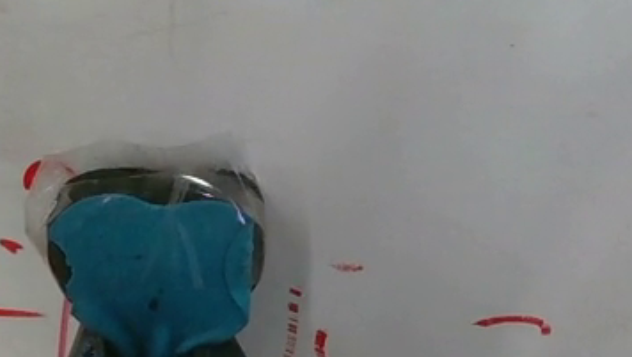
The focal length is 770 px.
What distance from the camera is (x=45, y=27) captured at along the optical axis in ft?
0.397

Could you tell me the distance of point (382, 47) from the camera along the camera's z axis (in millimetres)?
121

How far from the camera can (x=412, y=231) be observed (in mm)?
136

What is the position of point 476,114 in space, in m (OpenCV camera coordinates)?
(0.024, -0.010, 0.126)

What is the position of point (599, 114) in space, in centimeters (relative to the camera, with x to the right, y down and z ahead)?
(4.3, -1.0, 12.7)

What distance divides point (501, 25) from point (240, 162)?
0.149 feet

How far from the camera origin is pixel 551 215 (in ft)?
0.443

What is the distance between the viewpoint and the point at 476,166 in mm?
131

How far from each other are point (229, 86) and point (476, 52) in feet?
0.124

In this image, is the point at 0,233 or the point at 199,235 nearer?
the point at 199,235

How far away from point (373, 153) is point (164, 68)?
37mm

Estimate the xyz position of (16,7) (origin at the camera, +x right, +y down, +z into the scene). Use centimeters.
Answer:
(-4.8, -2.8, 11.9)

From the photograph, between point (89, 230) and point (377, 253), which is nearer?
point (89, 230)

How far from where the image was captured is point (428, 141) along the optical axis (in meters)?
0.128

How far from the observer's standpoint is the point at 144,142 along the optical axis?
13.0cm

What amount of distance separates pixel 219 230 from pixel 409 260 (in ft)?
0.121

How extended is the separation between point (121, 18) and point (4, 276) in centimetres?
6.1

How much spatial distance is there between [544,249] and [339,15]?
55mm

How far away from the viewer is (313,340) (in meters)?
0.147

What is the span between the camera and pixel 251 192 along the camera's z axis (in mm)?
130
